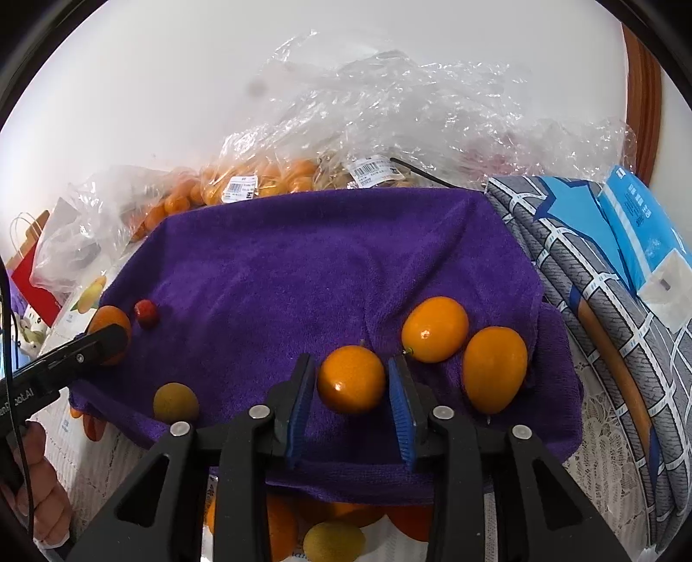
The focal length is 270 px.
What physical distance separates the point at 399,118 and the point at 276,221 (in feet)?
0.626

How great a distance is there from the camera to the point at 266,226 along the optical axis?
23.6 centimetres

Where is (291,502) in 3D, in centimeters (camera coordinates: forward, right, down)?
(8.7, -2.5, 9.8)

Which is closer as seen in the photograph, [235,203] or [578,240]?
[578,240]

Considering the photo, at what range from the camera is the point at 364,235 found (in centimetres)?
21.5

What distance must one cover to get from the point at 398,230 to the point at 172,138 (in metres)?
0.416

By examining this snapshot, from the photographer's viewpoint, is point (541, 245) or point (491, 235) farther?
point (491, 235)

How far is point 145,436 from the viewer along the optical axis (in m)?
0.081

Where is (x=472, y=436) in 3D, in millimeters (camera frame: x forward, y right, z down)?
(60, 36, 44)

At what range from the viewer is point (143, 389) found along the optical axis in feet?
0.445

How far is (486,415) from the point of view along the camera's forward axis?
10.2 centimetres

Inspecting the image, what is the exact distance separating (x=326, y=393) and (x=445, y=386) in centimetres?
5.9

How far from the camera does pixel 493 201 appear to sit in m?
0.187

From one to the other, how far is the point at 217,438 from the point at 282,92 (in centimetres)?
38.0

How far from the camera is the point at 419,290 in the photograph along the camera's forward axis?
16.3cm

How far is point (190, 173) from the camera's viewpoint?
351mm

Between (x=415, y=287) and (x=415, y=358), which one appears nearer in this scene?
(x=415, y=358)
